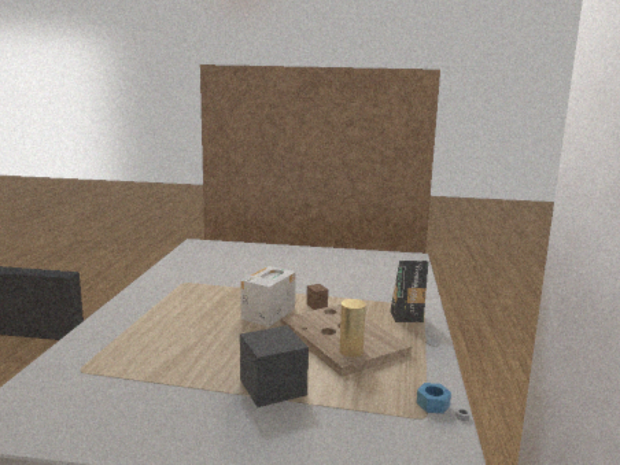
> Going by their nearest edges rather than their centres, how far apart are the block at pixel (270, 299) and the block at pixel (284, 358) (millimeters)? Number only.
121
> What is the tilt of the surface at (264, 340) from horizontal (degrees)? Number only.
0
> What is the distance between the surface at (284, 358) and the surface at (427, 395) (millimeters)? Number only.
160
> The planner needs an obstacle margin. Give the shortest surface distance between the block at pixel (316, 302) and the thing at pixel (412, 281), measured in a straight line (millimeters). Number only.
97
